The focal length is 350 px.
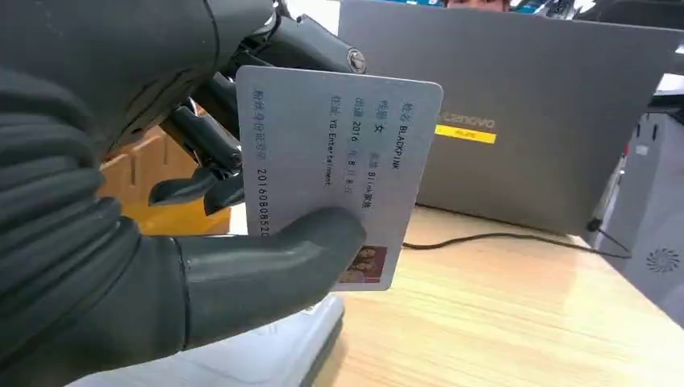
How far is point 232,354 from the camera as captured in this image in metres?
0.16

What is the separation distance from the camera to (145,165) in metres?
0.23

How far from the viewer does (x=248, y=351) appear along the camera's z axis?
166mm

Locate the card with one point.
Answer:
(339, 172)

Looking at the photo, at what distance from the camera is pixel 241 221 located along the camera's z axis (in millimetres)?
356
